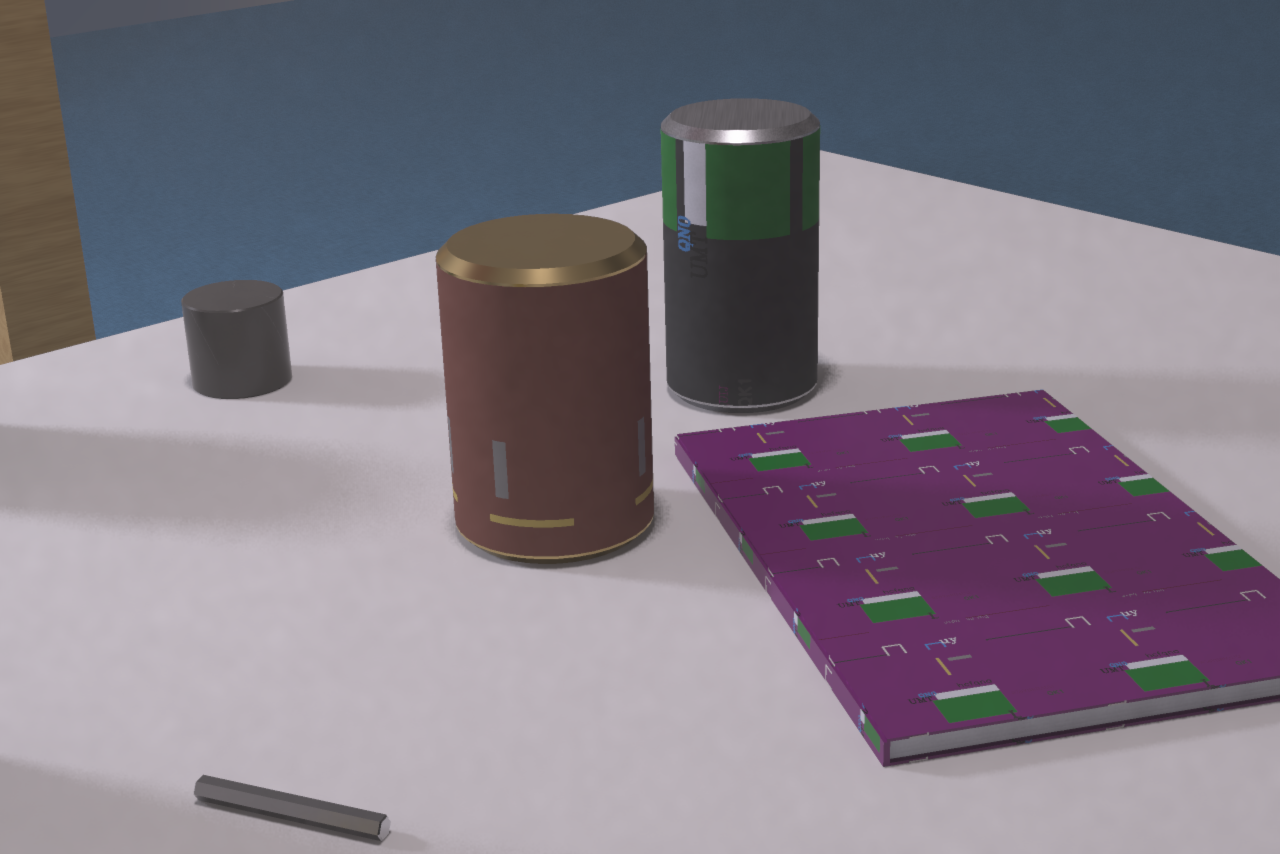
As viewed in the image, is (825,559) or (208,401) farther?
(208,401)

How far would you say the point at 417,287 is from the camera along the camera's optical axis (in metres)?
0.942

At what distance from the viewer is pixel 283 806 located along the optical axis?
50.4 centimetres

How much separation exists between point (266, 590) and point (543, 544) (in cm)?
9.8

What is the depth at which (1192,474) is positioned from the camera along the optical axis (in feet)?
2.303

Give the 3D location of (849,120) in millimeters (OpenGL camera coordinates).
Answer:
(448, 655, -3881)

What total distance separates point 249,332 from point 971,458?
0.317m

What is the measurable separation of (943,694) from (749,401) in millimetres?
246

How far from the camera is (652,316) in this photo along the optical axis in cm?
89.0

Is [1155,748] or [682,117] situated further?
[682,117]

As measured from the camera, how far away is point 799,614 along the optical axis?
0.590 metres

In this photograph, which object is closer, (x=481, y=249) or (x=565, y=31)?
(x=481, y=249)

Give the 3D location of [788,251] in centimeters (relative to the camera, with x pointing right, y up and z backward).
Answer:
(6.1, 7.2, -74.5)

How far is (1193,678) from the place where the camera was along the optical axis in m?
0.545

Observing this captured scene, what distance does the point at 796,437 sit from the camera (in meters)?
0.723

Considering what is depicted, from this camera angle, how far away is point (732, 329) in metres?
0.753

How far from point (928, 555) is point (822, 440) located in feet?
0.347
